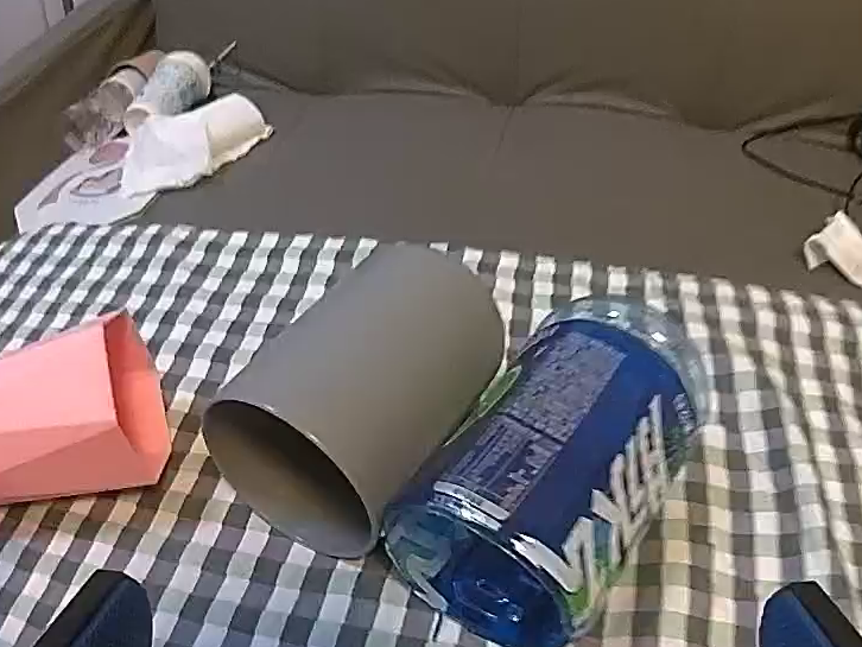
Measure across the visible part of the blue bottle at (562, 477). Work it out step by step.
Actual size ≈ 12.1 cm
Edges: (450, 616), (682, 331)
Size in the image = √((682 - 450)² + (616 - 331)²) = 367 px
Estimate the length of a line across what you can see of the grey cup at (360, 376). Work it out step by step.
Actual size ≈ 11.5 cm
Edges: (262, 516), (446, 256)
Size in the image = √((446 - 262)² + (516 - 256)²) = 319 px
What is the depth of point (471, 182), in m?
0.827
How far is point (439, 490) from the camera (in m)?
0.191
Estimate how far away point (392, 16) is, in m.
0.961
